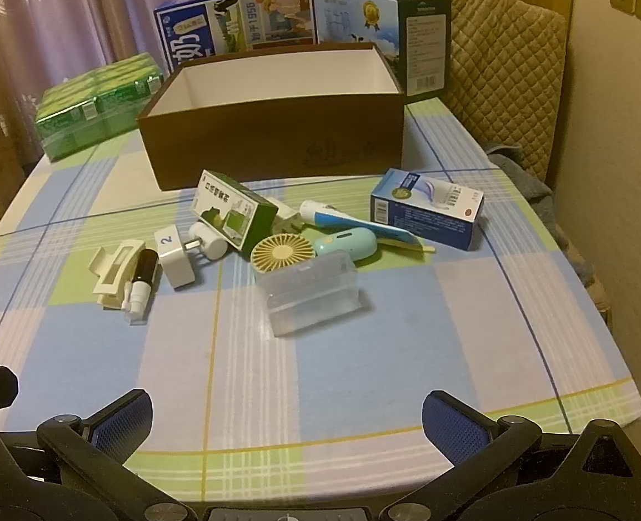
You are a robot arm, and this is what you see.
[request] What is the distance between the camera and the plug at (176, 256) (inches)?
[reply] 16
[request] What's the distance to the brown box at (271, 138) from the camera position (inches)?
[reply] 20
[request] What's the camera depth reading for pixel (205, 465) (inches)?
[reply] 11
[request] Which is nearest the camera out of pixel (473, 419) and pixel (177, 279)?
[reply] pixel (473, 419)
[request] What's the z-distance of pixel (461, 200) from the camera (inches)?
[reply] 17
[request] Work out whether pixel (616, 243) or pixel (397, 337) is the more distant one.
[reply] pixel (616, 243)
[request] Range to pixel (156, 73) (inches)?
[reply] 27
[request] Any idea how far pixel (205, 465) is from the plug at (176, 256) (inches)?
[reply] 8
